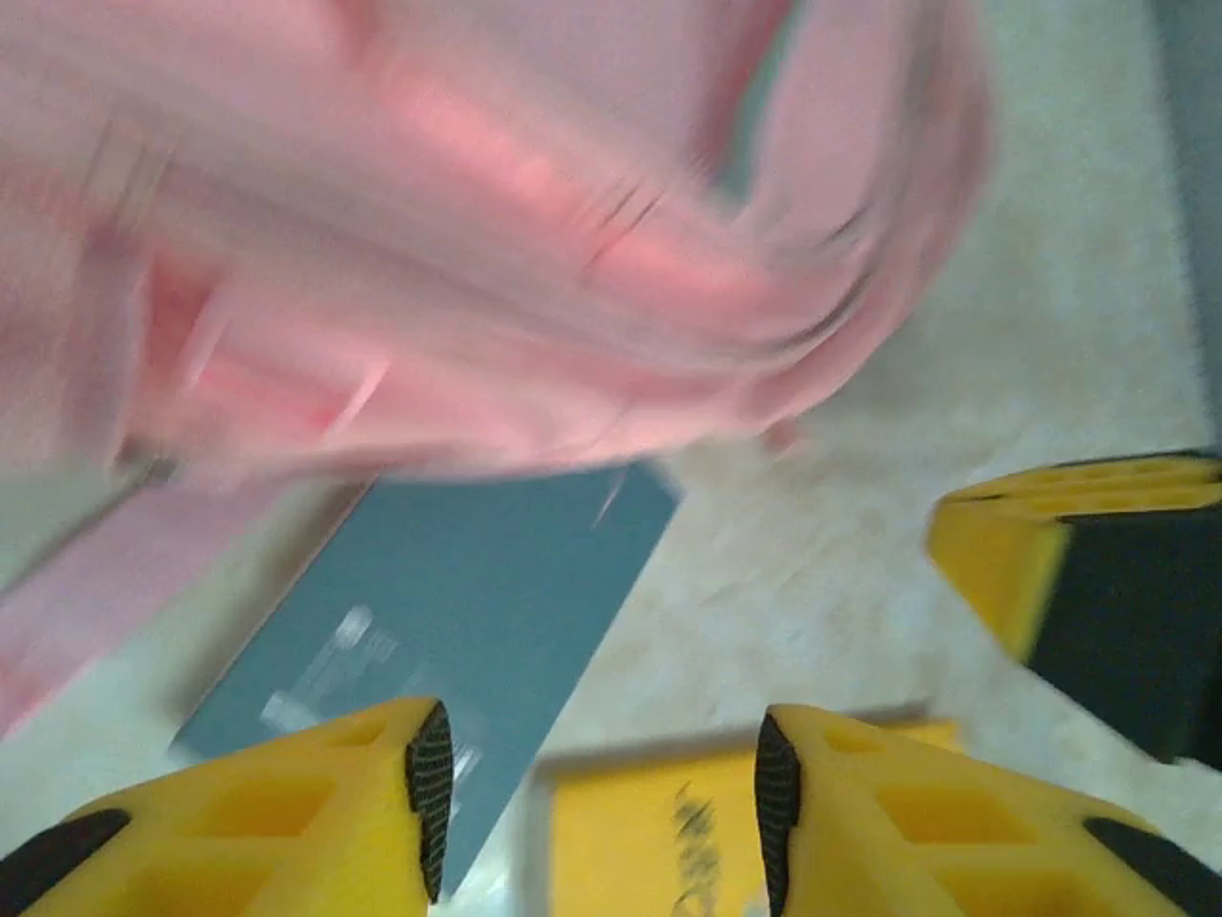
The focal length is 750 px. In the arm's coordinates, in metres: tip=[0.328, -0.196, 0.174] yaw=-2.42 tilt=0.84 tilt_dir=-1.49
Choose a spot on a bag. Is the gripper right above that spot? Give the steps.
Bag: at (478, 230)
Spot straight below the gripper: (329, 664)
Offset right in the picture ≈ 0.005 m
Offset up in the picture ≈ 0.095 m
Picture right, in the arm's axes = (cos(yaw), sin(yaw)) = (cos(-2.42), sin(-2.42)) = (-0.751, -0.661)
Picture up, in the arm's axes = (-sin(yaw), cos(yaw)) = (0.661, -0.751)
Move = offset right × picture right + offset up × picture up = 0.005 × (-0.751, -0.661) + 0.095 × (0.661, -0.751) = (0.059, -0.075) m
Target = tip + move = (0.328, -0.196) + (0.059, -0.075) = (0.387, -0.271) m
Distance to move = √(0.059² + (-0.075)²) = 0.095 m
Lined up (within 0.02 m)? 0.095 ≥ 0.02, so no
